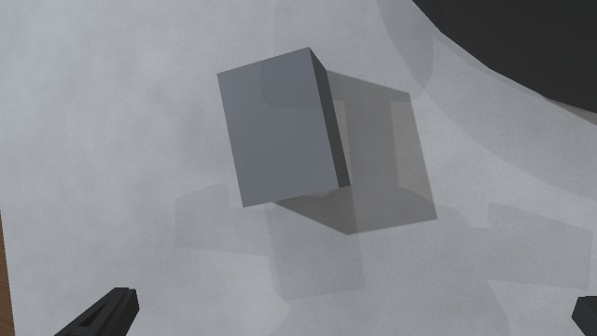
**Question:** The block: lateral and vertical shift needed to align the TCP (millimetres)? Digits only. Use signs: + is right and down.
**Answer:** -19, -19

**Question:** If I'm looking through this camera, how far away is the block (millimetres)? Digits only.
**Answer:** 145

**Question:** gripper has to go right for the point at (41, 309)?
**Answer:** no

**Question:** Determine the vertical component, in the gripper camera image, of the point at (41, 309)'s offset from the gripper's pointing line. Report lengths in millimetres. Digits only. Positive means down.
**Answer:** 83

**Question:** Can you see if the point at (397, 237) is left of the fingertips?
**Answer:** no

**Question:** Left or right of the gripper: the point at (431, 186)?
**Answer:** right

